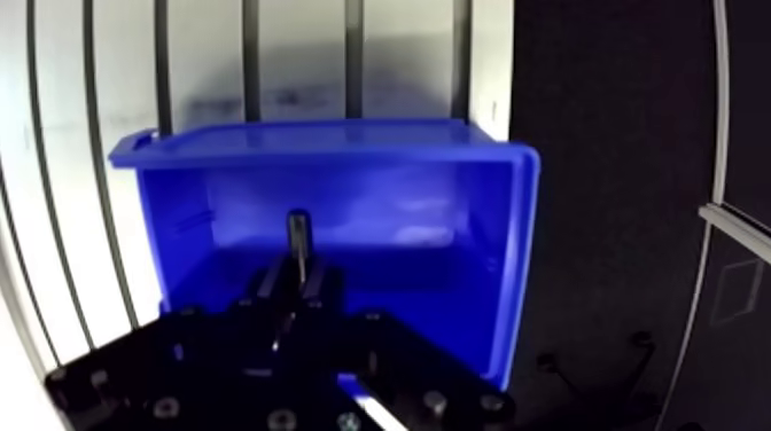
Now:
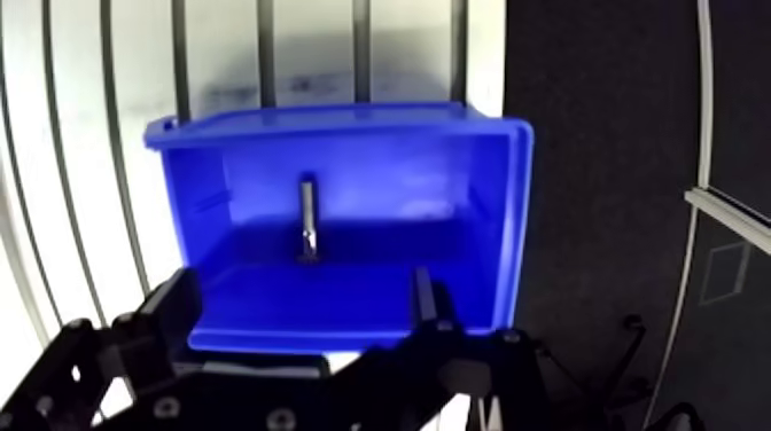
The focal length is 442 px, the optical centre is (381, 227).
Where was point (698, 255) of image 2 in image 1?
[710, 271]
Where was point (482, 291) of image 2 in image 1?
[481, 330]
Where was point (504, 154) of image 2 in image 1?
[507, 182]
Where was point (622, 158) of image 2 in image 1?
[635, 173]
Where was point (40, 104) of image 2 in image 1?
[24, 114]
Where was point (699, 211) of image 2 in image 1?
[713, 227]
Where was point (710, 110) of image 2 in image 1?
[725, 124]
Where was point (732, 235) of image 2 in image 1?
[746, 252]
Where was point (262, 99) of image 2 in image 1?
[246, 111]
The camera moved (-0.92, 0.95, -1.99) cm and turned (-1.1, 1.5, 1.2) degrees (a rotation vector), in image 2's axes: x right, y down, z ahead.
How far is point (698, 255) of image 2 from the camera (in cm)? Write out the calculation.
Same point in image 1: (710, 271)
Lens distortion: too large to triangulate
Depth by eye ≈ 132.4 cm
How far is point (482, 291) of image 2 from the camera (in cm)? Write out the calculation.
Same point in image 1: (481, 330)
Lens distortion: small
Corrected for the turn = (481, 330) rotated by (1.1, -1.5, -1.2) degrees = (471, 319)
Disparity in y = 319 − 291 = 28 px
Pixels from centre = 319 − 227 = 92 px
Depth = (focal length × move down − pixels from centre × move ahead) ÷ disparity = (442 × 0.95 − 92 × (-1.99)) ÷ 28 = (419.9 − (-183.08)) ÷ 28 = 602.98 ÷ 28 = 21.5 cm
